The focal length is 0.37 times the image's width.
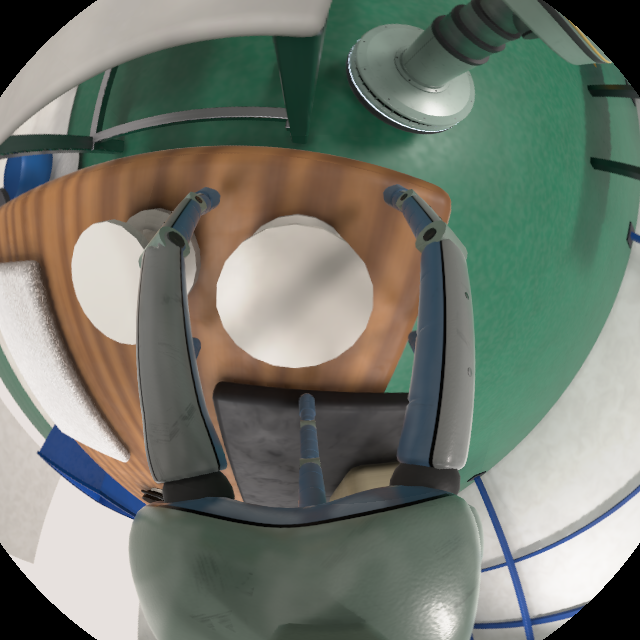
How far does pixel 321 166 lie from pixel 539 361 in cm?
255.6

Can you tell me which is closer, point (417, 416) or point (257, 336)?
point (417, 416)

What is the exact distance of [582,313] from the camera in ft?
4.281

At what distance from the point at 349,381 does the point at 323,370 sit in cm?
3.5

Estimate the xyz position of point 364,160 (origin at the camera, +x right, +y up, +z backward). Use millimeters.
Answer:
(174, 622, -760)

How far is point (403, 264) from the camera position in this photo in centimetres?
19.2

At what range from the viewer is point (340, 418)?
245 millimetres

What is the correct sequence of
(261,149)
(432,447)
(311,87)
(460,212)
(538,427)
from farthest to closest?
1. (538,427)
2. (460,212)
3. (311,87)
4. (261,149)
5. (432,447)

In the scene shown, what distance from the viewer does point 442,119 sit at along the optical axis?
1.538 feet

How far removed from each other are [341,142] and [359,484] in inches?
39.97

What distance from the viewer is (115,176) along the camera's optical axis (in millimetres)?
124

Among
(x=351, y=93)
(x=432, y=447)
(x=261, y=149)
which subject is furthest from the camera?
(x=351, y=93)

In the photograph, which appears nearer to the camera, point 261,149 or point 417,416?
point 417,416

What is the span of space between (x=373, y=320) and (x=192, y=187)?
0.647 feet

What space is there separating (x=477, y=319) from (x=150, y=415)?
4.960 feet

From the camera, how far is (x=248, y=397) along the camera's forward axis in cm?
22.7

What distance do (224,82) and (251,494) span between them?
1.325 meters

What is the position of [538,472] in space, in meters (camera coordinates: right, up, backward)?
(3.626, -2.531, -2.068)

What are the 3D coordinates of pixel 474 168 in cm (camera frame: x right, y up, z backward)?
(71.5, 70.1, -76.2)

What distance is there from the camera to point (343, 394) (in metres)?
0.253

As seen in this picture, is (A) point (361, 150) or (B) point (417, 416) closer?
(B) point (417, 416)

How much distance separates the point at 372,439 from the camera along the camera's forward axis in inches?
10.91

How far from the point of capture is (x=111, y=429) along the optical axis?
0.294 meters
